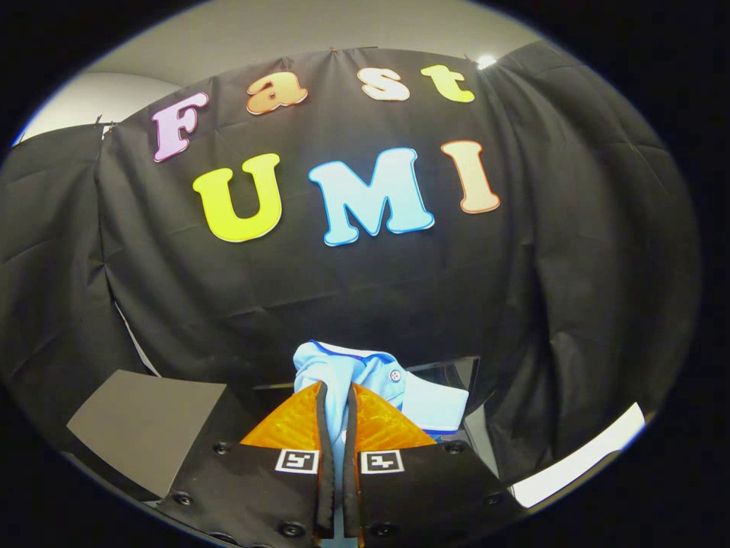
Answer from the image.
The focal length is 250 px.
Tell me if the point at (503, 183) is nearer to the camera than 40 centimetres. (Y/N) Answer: N
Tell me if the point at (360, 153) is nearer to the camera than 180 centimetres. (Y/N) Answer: Y
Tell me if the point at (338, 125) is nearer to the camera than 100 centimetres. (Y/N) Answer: Y
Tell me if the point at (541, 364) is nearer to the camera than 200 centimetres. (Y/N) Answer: Y
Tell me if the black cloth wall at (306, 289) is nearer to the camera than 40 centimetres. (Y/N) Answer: N
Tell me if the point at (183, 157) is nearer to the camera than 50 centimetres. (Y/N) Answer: N
